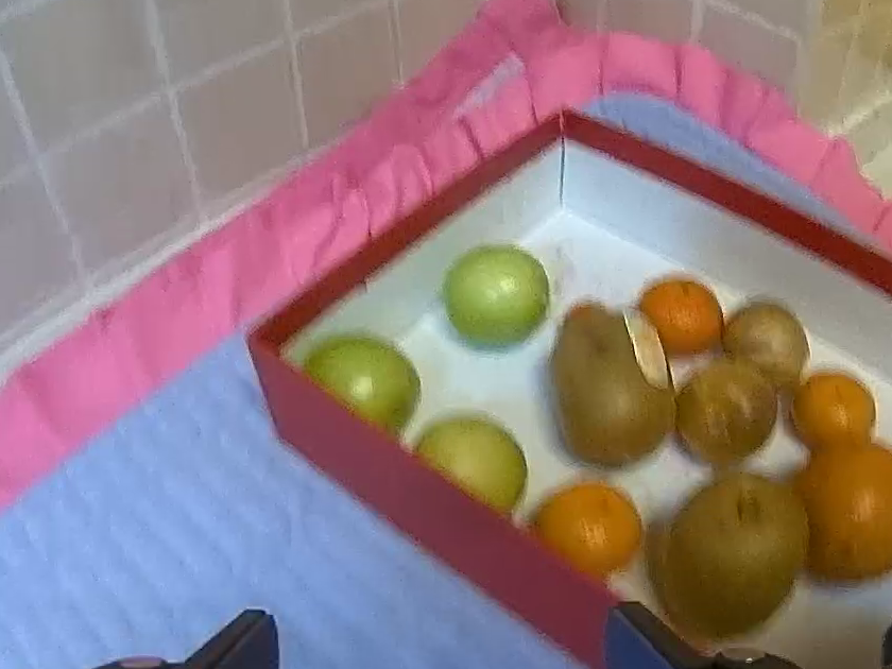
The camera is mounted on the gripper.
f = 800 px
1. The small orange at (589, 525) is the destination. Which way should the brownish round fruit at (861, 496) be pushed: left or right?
Left
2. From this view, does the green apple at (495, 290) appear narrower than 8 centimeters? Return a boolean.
True
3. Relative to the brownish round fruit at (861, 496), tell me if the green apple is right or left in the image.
Left
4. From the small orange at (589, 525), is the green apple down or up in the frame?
Up
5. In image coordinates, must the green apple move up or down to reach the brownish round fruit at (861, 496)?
Down
